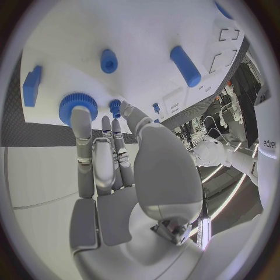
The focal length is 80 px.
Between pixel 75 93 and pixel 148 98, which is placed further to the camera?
pixel 148 98

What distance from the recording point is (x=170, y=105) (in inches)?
7.82

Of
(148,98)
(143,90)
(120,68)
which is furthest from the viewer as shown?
(148,98)

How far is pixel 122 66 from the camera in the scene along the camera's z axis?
6.8 cm

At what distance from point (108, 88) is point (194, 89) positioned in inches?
8.06

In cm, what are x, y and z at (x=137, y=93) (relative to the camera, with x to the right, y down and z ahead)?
(0.0, -6.4, 12.4)

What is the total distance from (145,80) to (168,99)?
0.091 meters

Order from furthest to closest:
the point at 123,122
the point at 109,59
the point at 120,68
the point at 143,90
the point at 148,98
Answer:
the point at 123,122
the point at 148,98
the point at 143,90
the point at 120,68
the point at 109,59

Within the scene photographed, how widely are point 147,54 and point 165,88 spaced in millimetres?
92

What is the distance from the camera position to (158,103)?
0.187 m

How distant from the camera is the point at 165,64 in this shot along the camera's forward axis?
78 millimetres

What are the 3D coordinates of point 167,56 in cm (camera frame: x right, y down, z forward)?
(3.3, -7.5, 6.6)

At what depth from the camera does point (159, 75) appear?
3.73 inches

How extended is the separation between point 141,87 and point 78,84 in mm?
89

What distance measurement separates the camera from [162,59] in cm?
6.9

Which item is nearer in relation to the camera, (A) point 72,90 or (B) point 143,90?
(A) point 72,90

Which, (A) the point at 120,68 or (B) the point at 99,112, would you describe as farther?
(B) the point at 99,112

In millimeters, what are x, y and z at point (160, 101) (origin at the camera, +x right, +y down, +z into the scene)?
(57, -76, 179)

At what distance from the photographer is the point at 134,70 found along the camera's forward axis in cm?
7.9

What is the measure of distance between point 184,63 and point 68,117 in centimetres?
15.3

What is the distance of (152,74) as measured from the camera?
91 mm

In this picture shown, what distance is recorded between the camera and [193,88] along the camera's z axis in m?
0.153

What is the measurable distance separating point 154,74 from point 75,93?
107mm
